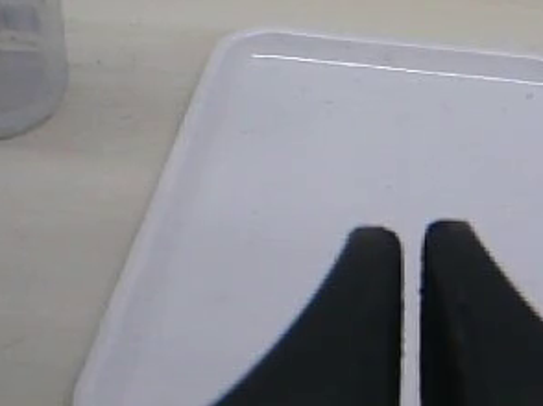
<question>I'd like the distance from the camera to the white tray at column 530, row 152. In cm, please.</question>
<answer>43.2 centimetres</answer>
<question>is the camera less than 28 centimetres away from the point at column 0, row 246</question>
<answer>no</answer>
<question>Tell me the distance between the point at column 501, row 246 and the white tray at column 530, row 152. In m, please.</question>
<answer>0.069 metres</answer>
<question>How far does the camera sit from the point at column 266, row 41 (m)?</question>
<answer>0.488 metres</answer>
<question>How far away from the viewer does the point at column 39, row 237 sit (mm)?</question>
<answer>389 millimetres</answer>
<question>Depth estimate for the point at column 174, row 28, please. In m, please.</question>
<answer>0.509 metres</answer>
